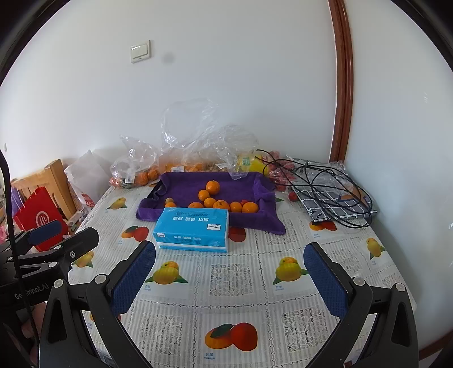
> To slide the red fruit located at <140, 234> away from the centre of the photo, which side of it should you push on, left or right?
Right
> To lose sight of the red fruit located at <140, 234> as quickly as possible by panning, which way should the camera go, left or right?
Right
